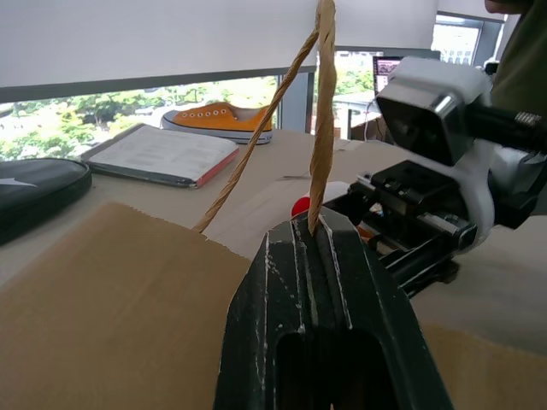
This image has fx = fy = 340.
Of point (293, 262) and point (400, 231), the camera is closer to point (293, 262).
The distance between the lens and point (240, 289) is 0.068 m.
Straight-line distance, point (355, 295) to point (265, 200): 0.408 m.
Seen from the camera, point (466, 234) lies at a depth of 0.194 m.
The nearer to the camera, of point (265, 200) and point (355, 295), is point (355, 295).
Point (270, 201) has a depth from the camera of 0.463 m.
